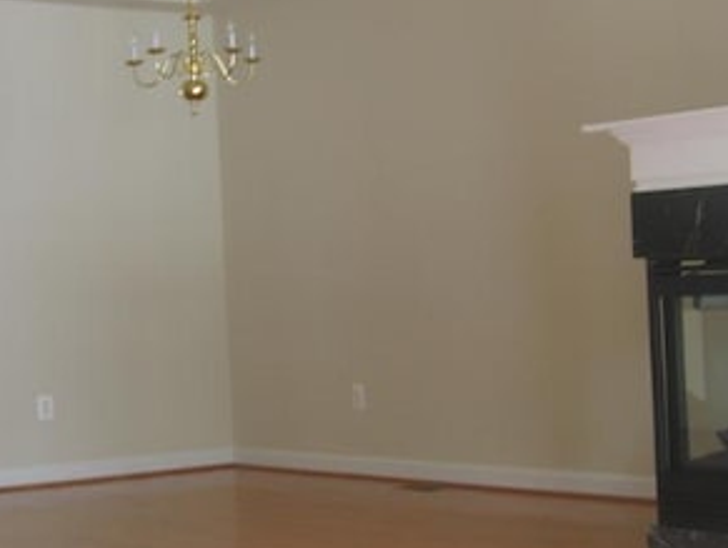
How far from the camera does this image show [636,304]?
6.54 meters

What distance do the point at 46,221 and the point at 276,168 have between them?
1.17 m

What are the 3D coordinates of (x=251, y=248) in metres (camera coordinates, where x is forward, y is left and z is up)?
(8.50, 0.57, 0.13)

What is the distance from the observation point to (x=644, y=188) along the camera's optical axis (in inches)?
195

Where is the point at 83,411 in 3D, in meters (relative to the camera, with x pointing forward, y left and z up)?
(8.17, 1.39, -0.68)

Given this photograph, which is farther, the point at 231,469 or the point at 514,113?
the point at 231,469

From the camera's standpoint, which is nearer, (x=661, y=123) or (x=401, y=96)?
(x=661, y=123)

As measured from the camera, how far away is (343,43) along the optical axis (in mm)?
7839

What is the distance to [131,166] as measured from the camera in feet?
27.5

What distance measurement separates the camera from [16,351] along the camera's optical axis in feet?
26.2

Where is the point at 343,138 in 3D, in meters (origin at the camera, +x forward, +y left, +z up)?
(7.87, 0.10, 0.63)

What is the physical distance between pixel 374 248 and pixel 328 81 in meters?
0.84

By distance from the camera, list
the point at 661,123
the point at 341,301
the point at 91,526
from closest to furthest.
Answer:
the point at 661,123, the point at 91,526, the point at 341,301

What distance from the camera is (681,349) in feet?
16.1

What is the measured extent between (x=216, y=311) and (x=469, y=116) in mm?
2055

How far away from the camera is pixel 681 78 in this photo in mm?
6430

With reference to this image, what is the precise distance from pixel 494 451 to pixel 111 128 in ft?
8.57

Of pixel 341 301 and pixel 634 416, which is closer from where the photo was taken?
pixel 634 416

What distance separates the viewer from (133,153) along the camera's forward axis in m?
8.41

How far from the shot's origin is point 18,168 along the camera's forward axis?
8012mm

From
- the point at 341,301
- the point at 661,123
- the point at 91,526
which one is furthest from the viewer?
the point at 341,301

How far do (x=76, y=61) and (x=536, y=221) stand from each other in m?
2.61

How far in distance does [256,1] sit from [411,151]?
131cm
